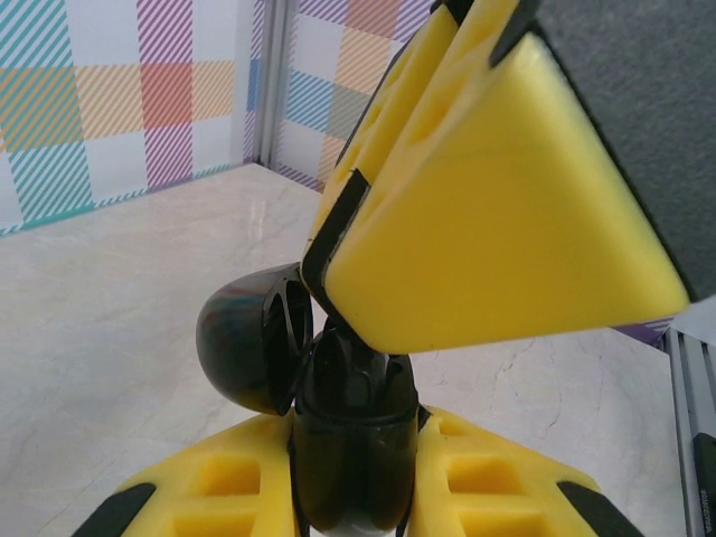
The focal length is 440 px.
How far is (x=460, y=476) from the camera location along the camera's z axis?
67mm

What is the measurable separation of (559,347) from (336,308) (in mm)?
534

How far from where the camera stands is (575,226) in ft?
0.145

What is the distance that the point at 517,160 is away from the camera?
43mm

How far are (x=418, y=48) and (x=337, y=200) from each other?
3.4 centimetres

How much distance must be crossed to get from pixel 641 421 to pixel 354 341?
20.16 inches

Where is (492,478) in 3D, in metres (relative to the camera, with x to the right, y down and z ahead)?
(0.021, 0.032, 0.066)

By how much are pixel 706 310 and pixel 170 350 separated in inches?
26.72

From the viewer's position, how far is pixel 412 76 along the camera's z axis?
0.262 feet

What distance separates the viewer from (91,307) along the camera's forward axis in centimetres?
42.6

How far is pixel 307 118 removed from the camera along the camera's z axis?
800mm

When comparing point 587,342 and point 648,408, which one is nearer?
point 648,408

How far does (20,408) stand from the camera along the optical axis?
0.326 metres

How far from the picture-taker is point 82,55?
508 mm

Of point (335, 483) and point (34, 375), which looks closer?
point (335, 483)

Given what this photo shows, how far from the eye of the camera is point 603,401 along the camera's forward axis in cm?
46.7

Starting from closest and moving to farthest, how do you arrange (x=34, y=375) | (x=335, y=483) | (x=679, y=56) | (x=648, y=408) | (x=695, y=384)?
1. (x=679, y=56)
2. (x=335, y=483)
3. (x=34, y=375)
4. (x=648, y=408)
5. (x=695, y=384)

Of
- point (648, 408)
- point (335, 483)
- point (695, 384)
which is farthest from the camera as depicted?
point (695, 384)

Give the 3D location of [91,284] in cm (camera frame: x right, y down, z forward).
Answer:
(-27.0, 1.5, 45.1)

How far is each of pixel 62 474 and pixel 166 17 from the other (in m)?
0.556

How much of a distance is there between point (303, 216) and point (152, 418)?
0.393 meters

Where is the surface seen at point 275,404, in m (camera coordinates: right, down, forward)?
(-0.011, 0.020, 0.066)

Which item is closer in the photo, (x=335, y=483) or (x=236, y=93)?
(x=335, y=483)
